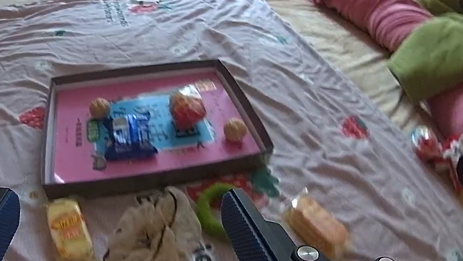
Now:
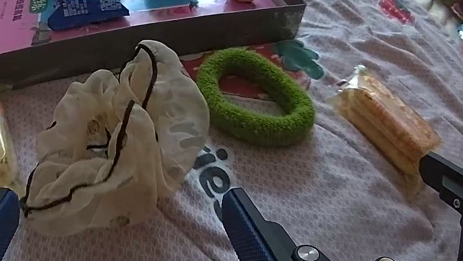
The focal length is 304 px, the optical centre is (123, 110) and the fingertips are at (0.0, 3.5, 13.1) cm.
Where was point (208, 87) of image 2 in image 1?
[203, 209]
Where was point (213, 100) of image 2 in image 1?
[206, 218]
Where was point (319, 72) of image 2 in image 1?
[276, 193]
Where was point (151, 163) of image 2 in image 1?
[172, 253]
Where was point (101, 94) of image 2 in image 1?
[146, 215]
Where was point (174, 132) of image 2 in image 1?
[184, 234]
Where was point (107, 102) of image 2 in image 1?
[149, 220]
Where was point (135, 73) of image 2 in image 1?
[165, 206]
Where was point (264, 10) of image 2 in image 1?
[245, 155]
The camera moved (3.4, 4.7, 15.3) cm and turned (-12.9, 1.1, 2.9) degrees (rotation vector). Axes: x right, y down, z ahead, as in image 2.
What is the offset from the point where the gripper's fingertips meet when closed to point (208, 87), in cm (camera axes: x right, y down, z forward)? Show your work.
In image 1: (203, 209)
Lens distortion: too large to triangulate
Depth ≈ 18.6 cm
Right of the camera ≈ 5.4 cm
Down from the camera ≈ -1.4 cm
Offset = (right, down, depth) - fingertips = (5.4, -1.4, 18.6) - (0.0, 3.5, 13.1) = (5.4, -4.9, 5.5) cm
Is that point where the fingertips would close? no
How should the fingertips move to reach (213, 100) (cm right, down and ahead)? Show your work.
In image 1: (206, 218)
Lens distortion: too large to triangulate
Depth ≈ 17.9 cm
Right of the camera ≈ 5.5 cm
Down from the camera ≈ -0.6 cm
Offset = (right, down, depth) - fingertips = (5.5, -0.6, 17.9) - (0.0, 3.5, 13.1) = (5.5, -4.1, 4.8) cm
Is that point where the fingertips would close? no
